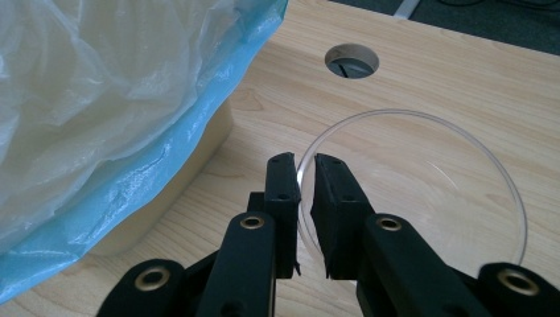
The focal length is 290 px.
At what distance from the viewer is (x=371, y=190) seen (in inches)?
7.68

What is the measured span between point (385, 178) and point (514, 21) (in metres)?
1.686

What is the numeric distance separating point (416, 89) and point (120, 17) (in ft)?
0.742

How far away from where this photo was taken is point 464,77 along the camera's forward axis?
0.818ft

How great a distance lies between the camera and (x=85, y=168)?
0.344 ft

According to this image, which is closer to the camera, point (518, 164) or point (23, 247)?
point (23, 247)

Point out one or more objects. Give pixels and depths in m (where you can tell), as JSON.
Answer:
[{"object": "bin", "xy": [164, 172], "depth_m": 0.124}, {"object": "clear dish", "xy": [423, 192]}]

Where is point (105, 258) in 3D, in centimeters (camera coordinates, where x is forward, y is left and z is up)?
(17.8, 10.9, -6.2)

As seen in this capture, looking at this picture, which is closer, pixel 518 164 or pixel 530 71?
pixel 518 164

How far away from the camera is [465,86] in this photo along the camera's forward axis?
24.3 centimetres

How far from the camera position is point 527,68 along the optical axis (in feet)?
0.828

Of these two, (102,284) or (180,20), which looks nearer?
(180,20)

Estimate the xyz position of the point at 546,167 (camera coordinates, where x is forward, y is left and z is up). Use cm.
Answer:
(20.0, -18.8, -0.5)

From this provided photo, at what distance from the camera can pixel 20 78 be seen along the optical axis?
7.5 centimetres

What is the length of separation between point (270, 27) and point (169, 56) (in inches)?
2.23

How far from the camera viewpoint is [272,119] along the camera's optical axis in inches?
9.13

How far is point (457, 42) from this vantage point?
0.273m

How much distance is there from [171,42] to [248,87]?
13.5cm
